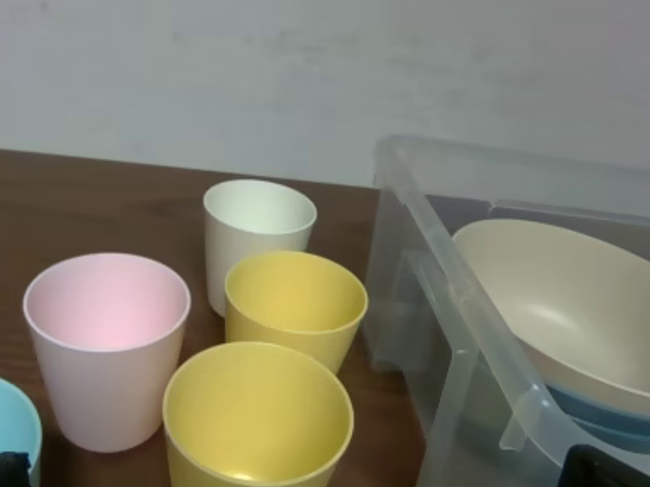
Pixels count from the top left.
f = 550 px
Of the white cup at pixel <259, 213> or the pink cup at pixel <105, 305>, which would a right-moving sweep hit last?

the white cup

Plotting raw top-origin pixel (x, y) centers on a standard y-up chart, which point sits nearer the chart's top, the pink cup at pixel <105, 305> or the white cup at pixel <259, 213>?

the pink cup

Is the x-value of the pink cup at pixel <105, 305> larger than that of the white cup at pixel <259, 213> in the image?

no

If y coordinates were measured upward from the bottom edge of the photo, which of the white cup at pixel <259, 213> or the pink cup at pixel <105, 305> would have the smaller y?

the pink cup

